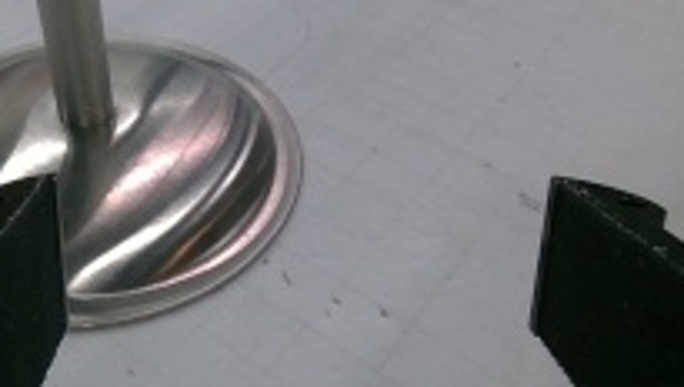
Operator: At what distance from the camera does the spot at (445, 338) appear, in mm? Roughly is fine.
Robot: 217mm
Operator: Relative to the camera, is the spot at (605, 168) farther off than the spot at (138, 245)?
Robot: yes
Operator: is the spot at (485, 121) nearer to camera compared to the spot at (588, 301)
Robot: no
Operator: Tell me how far it is between the spot at (321, 138) and the spot at (605, 168). Answer in mm. Roughly is fine.
Robot: 105mm
Operator: How far do you reckon the spot at (138, 245) is from the spot at (588, 301), in mm? Roughly is fine.
Robot: 150mm
Operator: please estimate depth for the spot at (321, 138)
Answer in mm. Roughly is fine.
Robot: 275mm
Operator: How far does the spot at (445, 158) lie from the point of view of this shot, in mm? Roughly is fine.
Robot: 276mm
